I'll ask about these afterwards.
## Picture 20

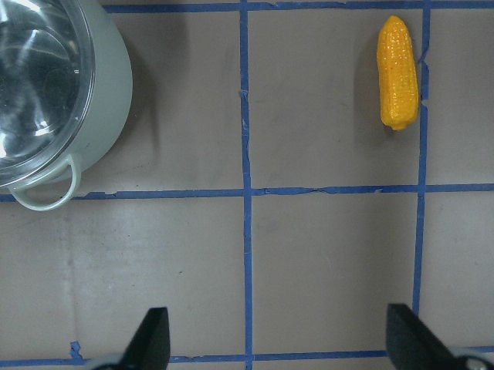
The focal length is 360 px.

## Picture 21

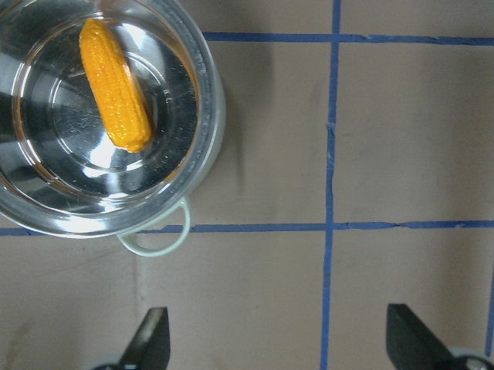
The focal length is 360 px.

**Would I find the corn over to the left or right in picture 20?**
right

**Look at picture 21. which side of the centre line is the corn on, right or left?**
left

